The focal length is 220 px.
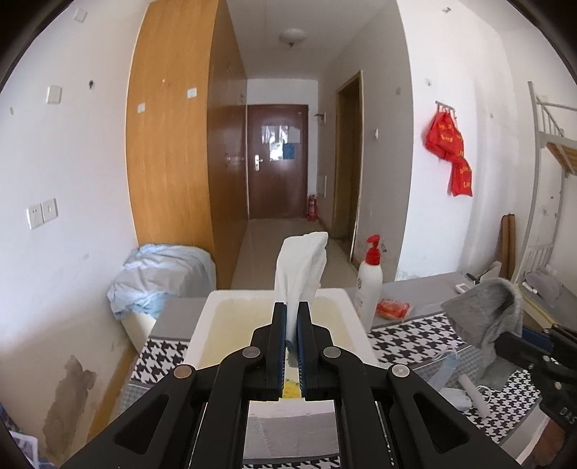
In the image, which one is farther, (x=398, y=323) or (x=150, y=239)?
(x=150, y=239)

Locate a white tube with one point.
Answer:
[472,393]

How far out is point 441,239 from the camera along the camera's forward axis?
1446mm

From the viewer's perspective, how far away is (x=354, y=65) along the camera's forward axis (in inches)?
65.34

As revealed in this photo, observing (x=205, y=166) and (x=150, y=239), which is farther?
(x=150, y=239)

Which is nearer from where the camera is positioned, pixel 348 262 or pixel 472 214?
pixel 472 214

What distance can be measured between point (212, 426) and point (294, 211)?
3.979 metres

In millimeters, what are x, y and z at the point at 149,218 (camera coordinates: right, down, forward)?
(-948, -222, 1265)

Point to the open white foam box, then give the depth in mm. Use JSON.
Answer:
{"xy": [202, 321], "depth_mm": 227}

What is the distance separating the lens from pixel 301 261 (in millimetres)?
142

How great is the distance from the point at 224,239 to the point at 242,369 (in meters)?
1.759

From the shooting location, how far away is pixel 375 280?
14.90 inches

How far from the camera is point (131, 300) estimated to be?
91.7 centimetres

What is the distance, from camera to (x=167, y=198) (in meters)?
1.234

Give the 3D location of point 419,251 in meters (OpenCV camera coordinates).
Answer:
(0.970, 0.004, 1.462)

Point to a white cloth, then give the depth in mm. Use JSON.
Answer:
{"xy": [301, 267], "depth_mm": 138}

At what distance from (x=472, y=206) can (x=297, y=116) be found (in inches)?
120.44

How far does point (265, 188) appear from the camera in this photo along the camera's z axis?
3720 mm

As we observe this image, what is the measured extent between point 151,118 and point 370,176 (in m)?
1.788

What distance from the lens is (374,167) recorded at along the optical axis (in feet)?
5.677
